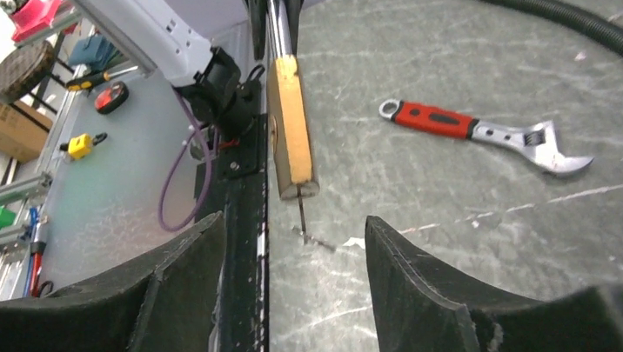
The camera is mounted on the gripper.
Point (21, 161) sits 251.5 cm from the camera.
The camera depth at point (227, 121) is 58.4 cm.
The 3D distance between point (323, 139) and point (344, 282) comes to 21.7 cm.
Seen from the camera, point (344, 282) lies at a depth of 44.2 cm.
